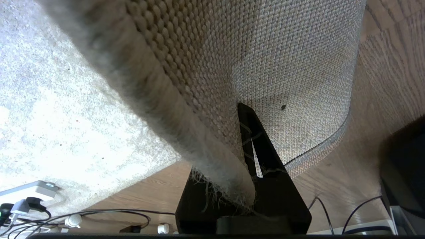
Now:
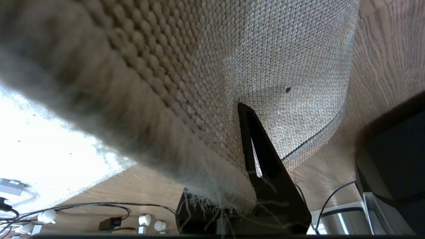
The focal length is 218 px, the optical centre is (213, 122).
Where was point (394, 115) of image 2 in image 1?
[421, 126]
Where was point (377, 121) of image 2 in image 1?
[402, 132]
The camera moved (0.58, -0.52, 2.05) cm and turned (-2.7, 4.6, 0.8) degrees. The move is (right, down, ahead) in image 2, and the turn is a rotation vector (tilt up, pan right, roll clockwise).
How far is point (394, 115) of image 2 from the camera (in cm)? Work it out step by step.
In image 1: (421, 126)
Lens distortion: small
Corrected for the turn = (421, 126) rotated by (2.7, -4.6, -0.8) degrees = (390, 113)
Shift in x = 390 - 394 = -4 px, too small to triangulate
Depth: about 48.6 cm
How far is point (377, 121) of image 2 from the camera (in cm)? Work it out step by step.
In image 1: (402, 132)
Lens distortion: small
Corrected for the turn = (402, 132) rotated by (2.7, -4.6, -0.8) degrees = (373, 119)
Shift in x = 373 - 377 = -4 px, too small to triangulate
Depth: about 50.6 cm
